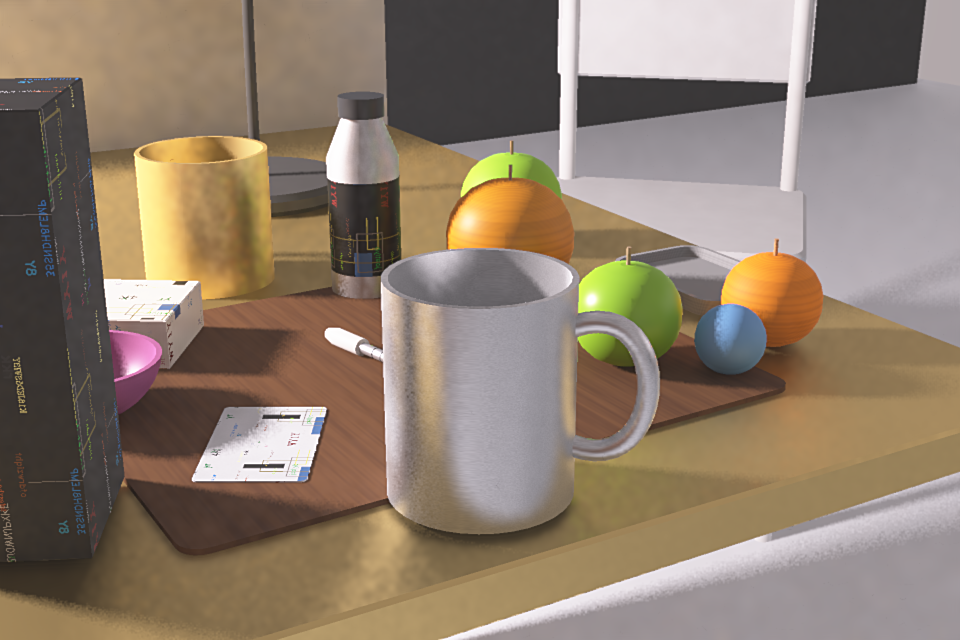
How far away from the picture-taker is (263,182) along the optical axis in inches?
34.14

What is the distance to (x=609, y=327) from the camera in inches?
21.77

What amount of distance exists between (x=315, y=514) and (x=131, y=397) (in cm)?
14.1

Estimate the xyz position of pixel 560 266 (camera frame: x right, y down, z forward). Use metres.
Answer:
(0.036, -0.024, 0.578)

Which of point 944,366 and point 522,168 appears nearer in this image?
point 944,366

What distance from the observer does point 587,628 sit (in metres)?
1.76

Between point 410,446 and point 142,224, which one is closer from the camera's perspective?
point 410,446

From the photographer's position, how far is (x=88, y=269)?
54.5cm

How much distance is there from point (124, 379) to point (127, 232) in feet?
1.30

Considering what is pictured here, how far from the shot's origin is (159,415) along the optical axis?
0.68m

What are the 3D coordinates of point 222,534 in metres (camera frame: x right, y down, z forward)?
(-0.111, 0.093, 0.556)

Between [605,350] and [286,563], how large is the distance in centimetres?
24.8

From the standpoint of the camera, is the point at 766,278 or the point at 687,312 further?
the point at 687,312

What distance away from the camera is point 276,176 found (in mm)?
1113

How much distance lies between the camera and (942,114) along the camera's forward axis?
17.161 ft

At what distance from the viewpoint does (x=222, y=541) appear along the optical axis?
0.55 meters

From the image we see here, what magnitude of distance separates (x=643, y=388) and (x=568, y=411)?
3.4 cm
